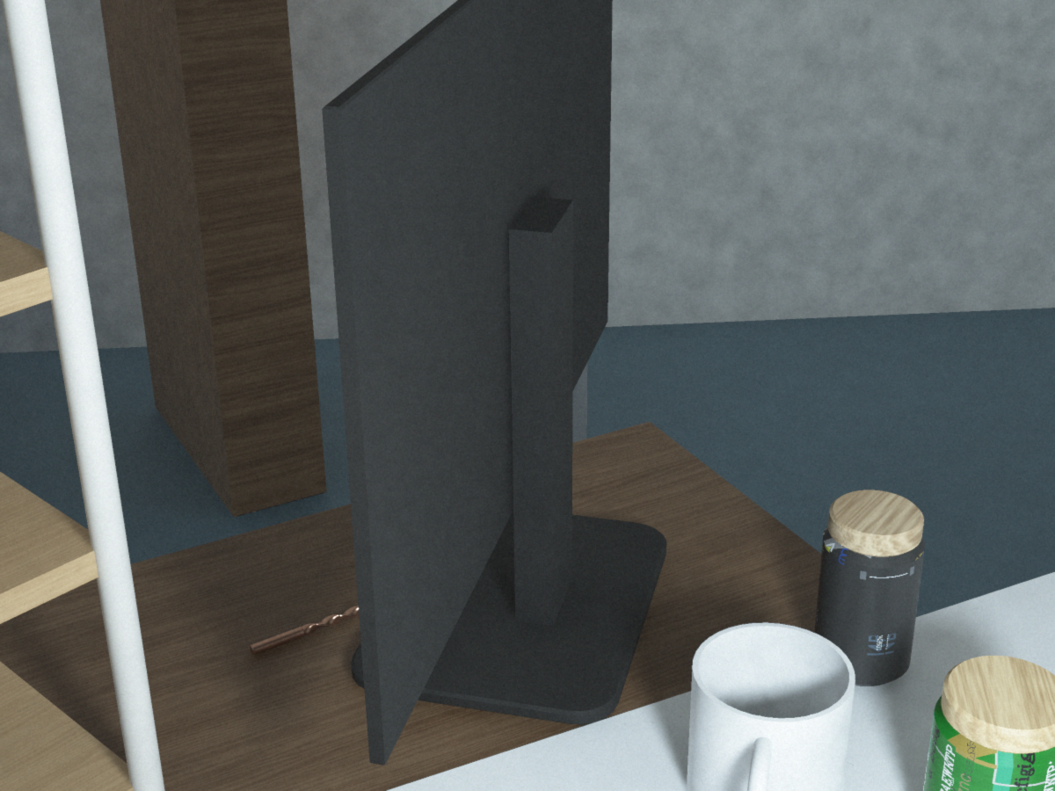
> Give me the range from the camera to pixel 445,534.
82.5 centimeters
> How far is the monitor @ 480,367 from where the picture was taken?
85.9 centimeters
> What's the depth of pixel 862,357 in this frame?
325.9 centimeters
> Is pixel 40,147 more in the foreground than the jar @ 871,583? True or false?
true
